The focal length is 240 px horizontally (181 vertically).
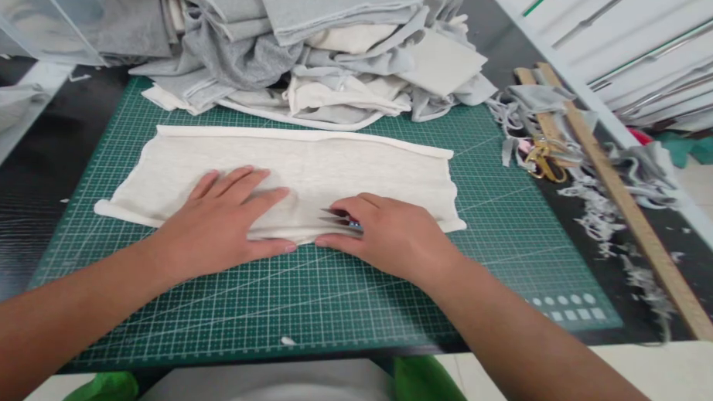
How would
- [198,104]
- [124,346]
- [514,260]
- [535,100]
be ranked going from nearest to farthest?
[124,346], [198,104], [514,260], [535,100]

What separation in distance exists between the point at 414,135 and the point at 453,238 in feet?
0.68

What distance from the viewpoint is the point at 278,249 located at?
0.24 meters

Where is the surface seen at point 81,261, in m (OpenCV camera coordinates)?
(-0.261, 0.081, 0.181)

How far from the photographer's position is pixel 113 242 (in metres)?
0.20

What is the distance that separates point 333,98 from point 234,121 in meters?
0.15

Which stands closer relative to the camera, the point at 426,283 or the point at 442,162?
the point at 426,283

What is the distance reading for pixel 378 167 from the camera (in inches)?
13.38

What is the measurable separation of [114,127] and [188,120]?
0.09m

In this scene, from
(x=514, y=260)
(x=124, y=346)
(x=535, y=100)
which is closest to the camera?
(x=124, y=346)

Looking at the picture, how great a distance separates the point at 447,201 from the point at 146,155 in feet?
1.27

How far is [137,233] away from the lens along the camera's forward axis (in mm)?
207

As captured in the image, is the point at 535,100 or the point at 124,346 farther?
the point at 535,100

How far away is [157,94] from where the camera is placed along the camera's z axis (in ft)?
0.85

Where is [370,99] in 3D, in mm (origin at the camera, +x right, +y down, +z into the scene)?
(20, -195, 340)

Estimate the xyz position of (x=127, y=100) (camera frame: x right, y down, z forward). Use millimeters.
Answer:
(-314, -183, 245)

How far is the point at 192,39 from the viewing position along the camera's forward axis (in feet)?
0.72

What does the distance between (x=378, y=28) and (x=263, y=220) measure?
1.147 ft

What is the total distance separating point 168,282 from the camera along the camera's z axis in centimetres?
16.7

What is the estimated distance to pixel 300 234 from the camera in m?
0.27

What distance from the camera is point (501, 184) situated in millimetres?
414

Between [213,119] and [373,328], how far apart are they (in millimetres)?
379

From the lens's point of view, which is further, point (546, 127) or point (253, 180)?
point (546, 127)
